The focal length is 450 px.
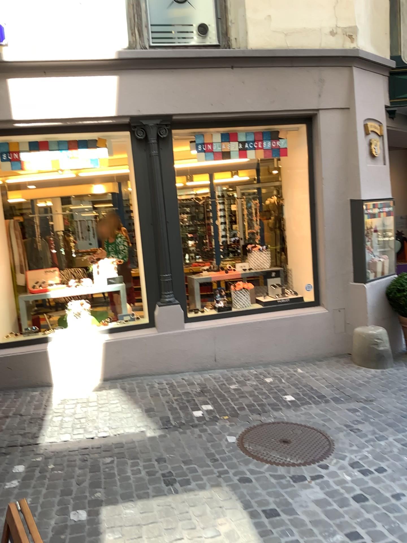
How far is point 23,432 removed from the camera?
12.2 ft

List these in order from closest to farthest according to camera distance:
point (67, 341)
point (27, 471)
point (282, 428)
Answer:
point (27, 471)
point (282, 428)
point (67, 341)

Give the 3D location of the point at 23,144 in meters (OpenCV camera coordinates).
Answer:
(-1.83, -1.27, 4.57)

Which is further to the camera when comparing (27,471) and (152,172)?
(152,172)

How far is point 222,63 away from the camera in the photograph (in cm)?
479

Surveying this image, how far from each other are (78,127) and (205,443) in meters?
3.26

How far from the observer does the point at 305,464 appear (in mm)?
3088

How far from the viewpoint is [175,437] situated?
3.59m

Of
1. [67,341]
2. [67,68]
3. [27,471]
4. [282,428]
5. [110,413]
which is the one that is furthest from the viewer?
[67,341]

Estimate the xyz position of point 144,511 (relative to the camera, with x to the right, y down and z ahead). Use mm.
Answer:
(-346, 1388, 2605)

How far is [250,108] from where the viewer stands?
4930mm

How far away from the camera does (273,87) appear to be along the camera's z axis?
498 cm

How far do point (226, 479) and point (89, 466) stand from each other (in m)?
0.97

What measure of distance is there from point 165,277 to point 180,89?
200cm

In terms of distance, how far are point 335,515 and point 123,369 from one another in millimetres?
2938

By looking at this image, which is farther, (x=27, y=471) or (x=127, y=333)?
(x=127, y=333)

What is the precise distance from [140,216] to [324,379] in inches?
103

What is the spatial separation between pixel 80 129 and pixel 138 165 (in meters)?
0.68

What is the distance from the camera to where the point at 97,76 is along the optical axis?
4.51 m

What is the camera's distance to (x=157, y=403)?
4273 mm

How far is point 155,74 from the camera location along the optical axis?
15.2 feet

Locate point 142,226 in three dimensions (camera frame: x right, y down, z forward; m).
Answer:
(-0.68, -0.47, 4.94)

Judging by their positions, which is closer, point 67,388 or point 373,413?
point 373,413
